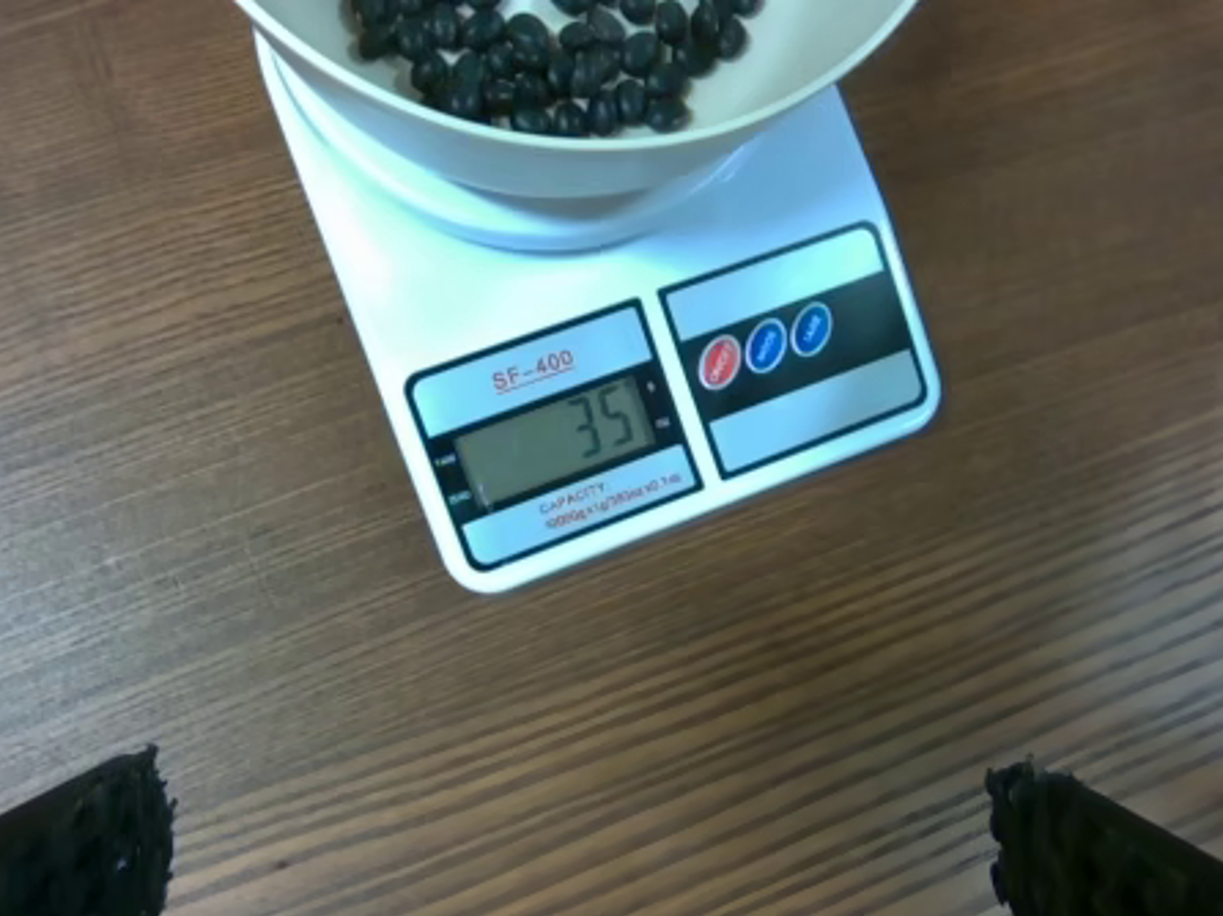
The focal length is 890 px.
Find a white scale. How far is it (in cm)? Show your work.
Pixel: (645, 352)
Edge pixels: (357, 324), (856, 140)
Span in the image = sqrt((856 - 357)**2 + (324 - 140)**2) = 532 px
True span ~ 14.9 cm
Depth = focal length * true span / span in the image = 890 * 14.9 / 532 = 24.9 cm
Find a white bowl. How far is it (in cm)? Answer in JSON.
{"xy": [525, 168], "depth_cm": 17.3}
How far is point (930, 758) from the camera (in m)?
0.268
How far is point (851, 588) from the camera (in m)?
0.269
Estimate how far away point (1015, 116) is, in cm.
28.8
